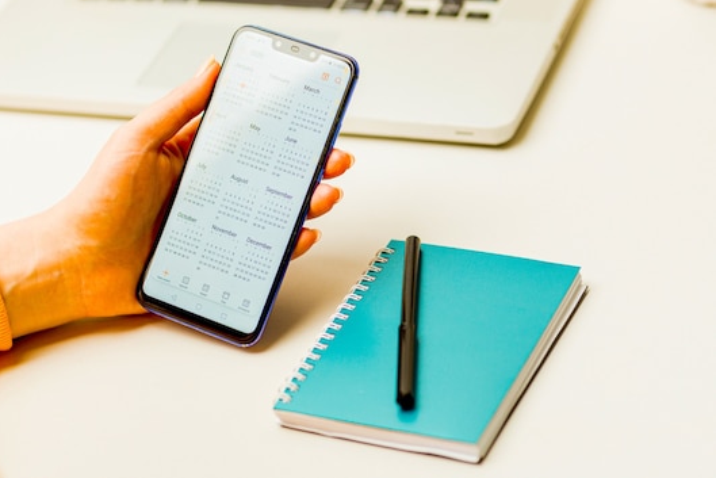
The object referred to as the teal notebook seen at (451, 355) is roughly 0.158 metres long.
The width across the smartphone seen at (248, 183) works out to 0.066 metres.
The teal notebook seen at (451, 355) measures 0.111 metres across.
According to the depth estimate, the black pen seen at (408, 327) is 0.855 metres from the camera.
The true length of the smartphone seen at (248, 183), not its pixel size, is 0.156 metres.
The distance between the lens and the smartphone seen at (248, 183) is 0.904 metres.
